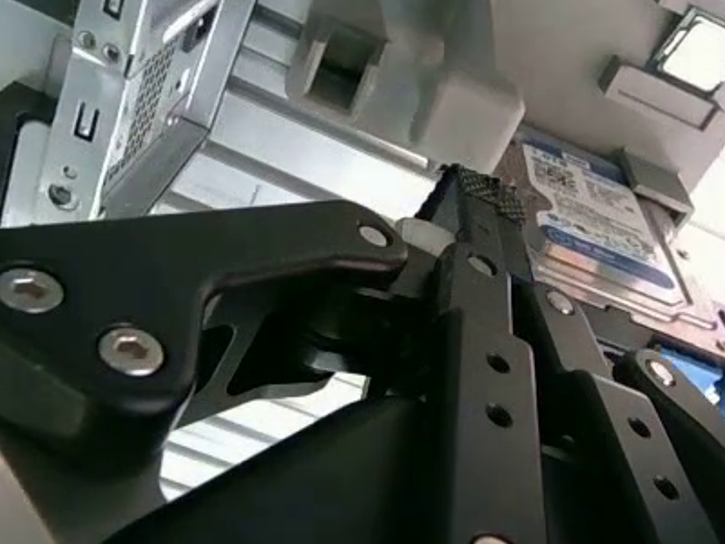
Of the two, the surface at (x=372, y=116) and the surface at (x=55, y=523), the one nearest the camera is the surface at (x=55, y=523).
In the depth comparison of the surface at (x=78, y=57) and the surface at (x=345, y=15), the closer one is the surface at (x=78, y=57).
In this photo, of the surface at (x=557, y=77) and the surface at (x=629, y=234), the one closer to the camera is the surface at (x=629, y=234).
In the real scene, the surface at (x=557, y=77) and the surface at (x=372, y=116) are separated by 9 centimeters, point to point.
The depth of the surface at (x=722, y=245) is 39 centimeters.
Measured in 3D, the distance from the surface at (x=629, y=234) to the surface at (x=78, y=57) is 21 centimeters.
